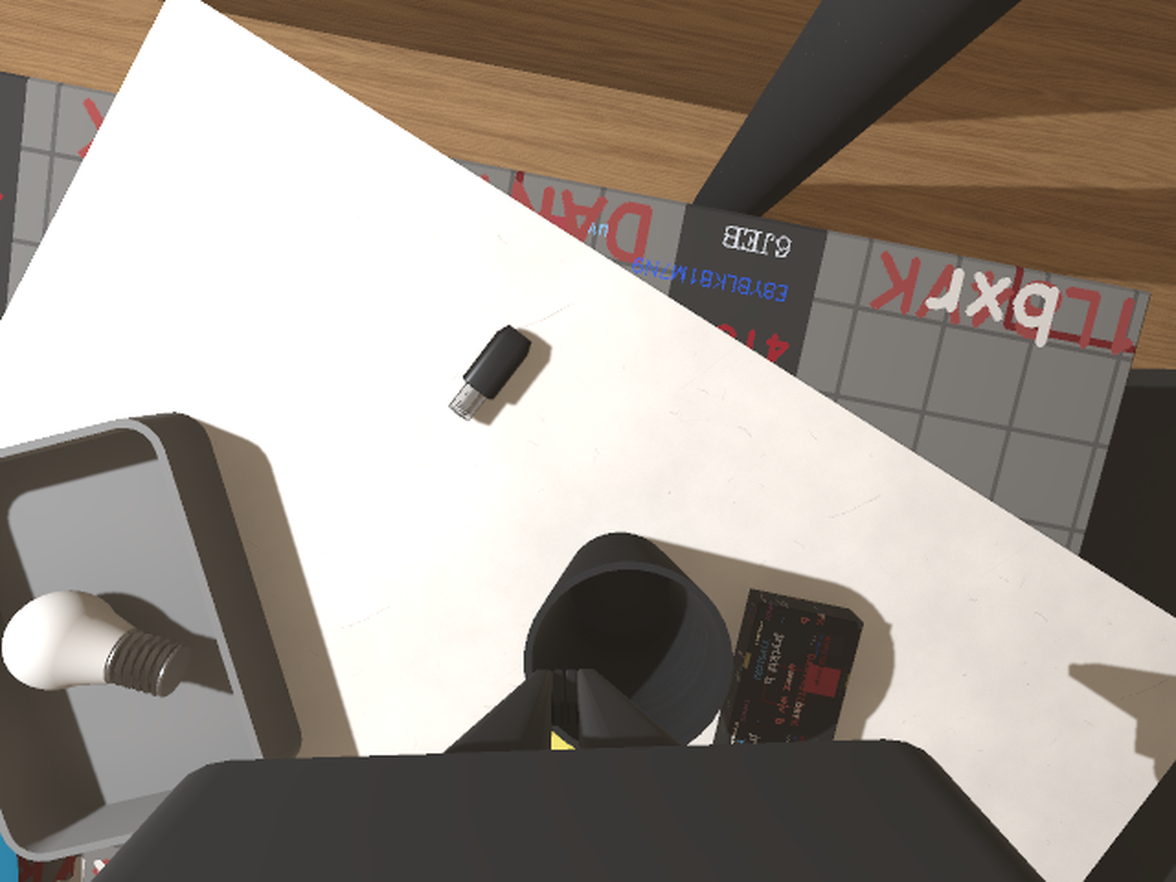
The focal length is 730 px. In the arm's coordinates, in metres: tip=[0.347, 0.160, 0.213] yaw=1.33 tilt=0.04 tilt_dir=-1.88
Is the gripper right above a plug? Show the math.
Plug: at (491, 372)
Going straight down, the gripper lands at: (582, 487)
Gap right in the image ≈ -0.041 m
Gap up in the image ≈ 0.058 m
Image right, in the arm's axes = (cos(yaw), sin(yaw)) = (cos(1.33), sin(1.33)) = (0.238, 0.971)
Image up, in the arm's axes = (-sin(yaw), cos(yaw)) = (-0.971, 0.238)
Move = gap right × image right + gap up × image up = -0.041 × (0.238, 0.971) + 0.058 × (-0.971, 0.238) = (-0.066, -0.026) m
Goal = tip + move = (0.347, 0.160) + (-0.066, -0.026) = (0.281, 0.134) m
Distance to move = √((-0.066)² + (-0.026)²) = 0.071 m
Lined up (within 0.02 m)? 0.071 ≥ 0.02, so no
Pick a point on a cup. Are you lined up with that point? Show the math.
Cup: at (636, 634)
Going straight down, the gripper lands at: (582, 487)
Gap right in the image ≈ 0.025 m
Gap up in the image ≈ -0.073 m
Image right, in the arm's axes = (cos(yaw), sin(yaw)) = (cos(1.33), sin(1.33)) = (0.238, 0.971)
Image up, in the arm's axes = (-sin(yaw), cos(yaw)) = (-0.971, 0.238)
Move = gap right × image right + gap up × image up = 0.025 × (0.238, 0.971) + (-0.073) × (-0.971, 0.238) = (0.077, 0.007) m
Goal = tip + move = (0.347, 0.160) + (0.077, 0.007) = (0.424, 0.167) m
Distance to move = √(0.077² + 0.007²) = 0.077 m
Lined up (within 0.02 m)? 0.077 ≥ 0.02, so no
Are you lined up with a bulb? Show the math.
Bulb: at (89, 647)
Going straight down, the gripper lands at: (582, 487)
Gap right in the image ≈ -0.224 m
Gap up in the image ≈ -0.062 m
Image right, in the arm's axes = (cos(yaw), sin(yaw)) = (cos(1.33), sin(1.33)) = (0.238, 0.971)
Image up, in the arm's axes = (-sin(yaw), cos(yaw)) = (-0.971, 0.238)
Move = gap right × image right + gap up × image up = -0.224 × (0.238, 0.971) + (-0.062) × (-0.971, 0.238) = (0.007, -0.232) m
Goal = tip + move = (0.347, 0.160) + (0.007, -0.232) = (0.354, -0.072) m
Distance to move = √(0.007² + (-0.232)²) = 0.232 m
Lined up (within 0.02 m)? 0.232 ≥ 0.02, so no
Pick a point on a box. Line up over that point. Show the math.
Box: at (789, 671)
Going straight down, the gripper lands at: (582, 487)
Gap right in the image ≈ 0.096 m
Gap up in the image ≈ -0.087 m
Image right, in the arm's axes = (cos(yaw), sin(yaw)) = (cos(1.33), sin(1.33)) = (0.238, 0.971)
Image up, in the arm's axes = (-sin(yaw), cos(yaw)) = (-0.971, 0.238)
Move = gap right × image right + gap up × image up = 0.096 × (0.238, 0.971) + (-0.087) × (-0.971, 0.238) = (0.107, 0.073) m
Goal = tip + move = (0.347, 0.160) + (0.107, 0.073) = (0.454, 0.233) m
Distance to move = √(0.107² + 0.073²) = 0.130 m
Lined up before moving (within 0.02 m)? 0.130 ≥ 0.02, so no
